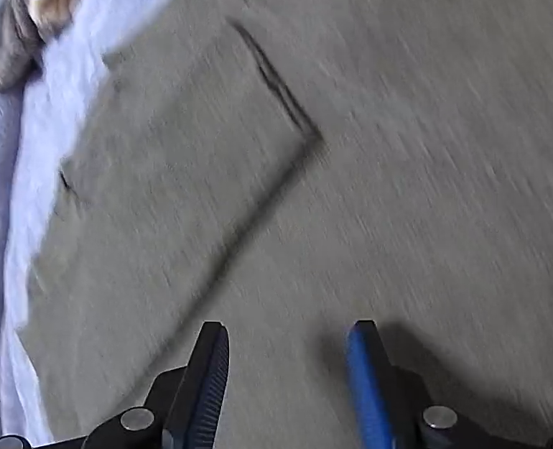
### depth check: point <354, 29> vs point <105, 407>, which is farther
point <105, 407>

### How far off is point <349, 221> from whoever took this picture (cm)? No need to be exact.
14 cm

### How far is point <187, 263> from me, looking through this camera (cm)? No need to be exact.
20 cm

### Need depth of point <418, 73> from the camera. Use cm. No need to be exact.
12 cm

### Checking: how far is point <414, 418> from my camera right now (cm)? No need to be exact.
8 cm

### what's the real distance point <354, 29> to point <472, 169>
Use cm. No need to be exact.
7 cm

### Give me the range from the camera to point <472, 169>. Use cm. No need to be exact.
11 cm

